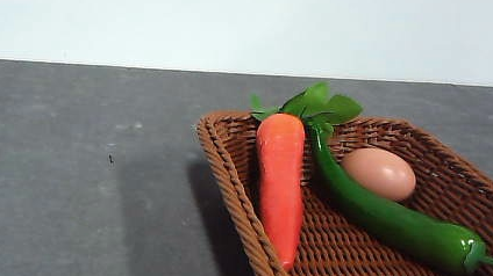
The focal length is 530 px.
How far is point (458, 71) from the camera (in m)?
0.81
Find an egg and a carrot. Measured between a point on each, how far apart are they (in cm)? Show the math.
Egg: pixel (380, 173), depth ≈ 41.1 cm
Carrot: pixel (280, 186), depth ≈ 36.7 cm
Gap in the image plane ≈ 8.7 cm
Depth gap = 41.1 - 36.7 = 4.4 cm
Distance = √(gap in the image plane² + depth gap²) = √(8.7² + 4.4²) = 9.7 cm
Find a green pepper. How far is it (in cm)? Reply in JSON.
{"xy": [395, 220], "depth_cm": 36.8}
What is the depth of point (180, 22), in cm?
70.7
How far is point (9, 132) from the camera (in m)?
0.51
